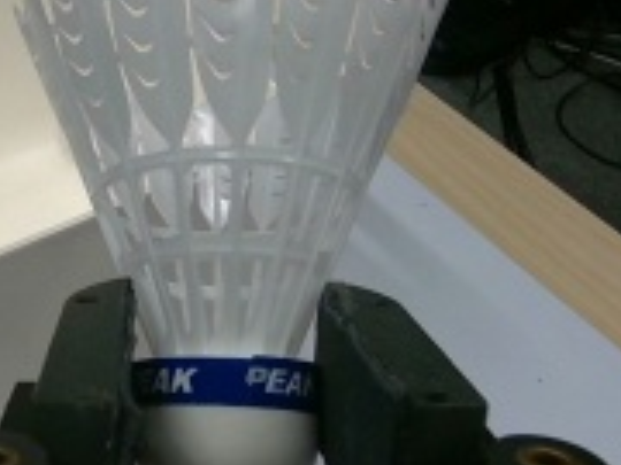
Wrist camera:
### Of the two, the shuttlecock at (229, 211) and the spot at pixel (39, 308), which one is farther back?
The spot at pixel (39, 308).

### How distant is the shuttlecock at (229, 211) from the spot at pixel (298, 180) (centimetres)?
0.8 centimetres.

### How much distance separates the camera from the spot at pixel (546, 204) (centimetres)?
48.5 centimetres.

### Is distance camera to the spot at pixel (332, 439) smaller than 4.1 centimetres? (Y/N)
N.

